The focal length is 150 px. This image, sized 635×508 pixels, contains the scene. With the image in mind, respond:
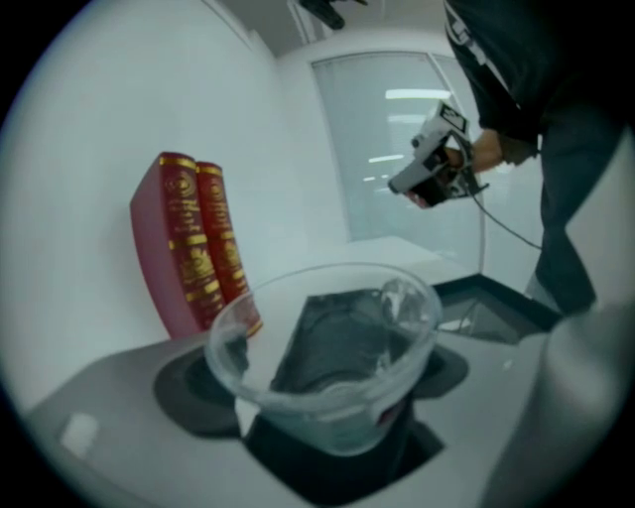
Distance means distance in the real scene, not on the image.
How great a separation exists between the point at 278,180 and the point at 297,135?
54.6 cm

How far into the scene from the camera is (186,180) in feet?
0.425

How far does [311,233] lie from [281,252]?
0.435m

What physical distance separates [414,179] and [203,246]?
29.0cm

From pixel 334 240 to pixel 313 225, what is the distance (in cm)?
19.1

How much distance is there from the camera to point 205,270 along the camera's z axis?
6.12 inches

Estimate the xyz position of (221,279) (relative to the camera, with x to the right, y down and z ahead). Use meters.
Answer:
(-0.131, 0.033, 0.181)

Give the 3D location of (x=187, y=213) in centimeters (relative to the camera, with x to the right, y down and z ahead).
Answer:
(-14.9, -4.7, 13.5)

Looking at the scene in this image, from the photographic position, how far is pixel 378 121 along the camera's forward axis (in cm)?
80.6

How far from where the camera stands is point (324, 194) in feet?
3.290

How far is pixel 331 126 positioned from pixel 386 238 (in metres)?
0.897

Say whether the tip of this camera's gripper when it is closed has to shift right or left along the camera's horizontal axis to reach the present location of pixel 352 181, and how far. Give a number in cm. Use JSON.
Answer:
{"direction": "right", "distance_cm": 22.6}

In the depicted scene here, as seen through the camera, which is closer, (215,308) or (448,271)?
(215,308)

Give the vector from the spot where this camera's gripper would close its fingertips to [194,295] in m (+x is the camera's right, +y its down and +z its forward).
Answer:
(-0.147, -0.008, 0.027)

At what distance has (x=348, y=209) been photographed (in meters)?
1.001

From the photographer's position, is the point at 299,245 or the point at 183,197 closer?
the point at 183,197

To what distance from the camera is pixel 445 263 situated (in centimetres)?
34.8

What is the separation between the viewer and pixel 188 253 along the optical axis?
0.135 m

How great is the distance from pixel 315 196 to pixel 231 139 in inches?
26.71

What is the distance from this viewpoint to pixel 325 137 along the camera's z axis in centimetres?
90.8

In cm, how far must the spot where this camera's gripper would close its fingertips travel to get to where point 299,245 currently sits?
83.2

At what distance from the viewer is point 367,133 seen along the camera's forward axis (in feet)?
2.781

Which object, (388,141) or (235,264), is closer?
(235,264)

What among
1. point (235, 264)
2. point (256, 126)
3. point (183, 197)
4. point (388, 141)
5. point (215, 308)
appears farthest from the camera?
point (388, 141)

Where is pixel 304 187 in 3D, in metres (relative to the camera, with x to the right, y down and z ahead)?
(-0.104, -0.493, 1.025)

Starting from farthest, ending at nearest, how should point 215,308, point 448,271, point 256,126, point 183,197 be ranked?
point 256,126 > point 448,271 > point 215,308 > point 183,197
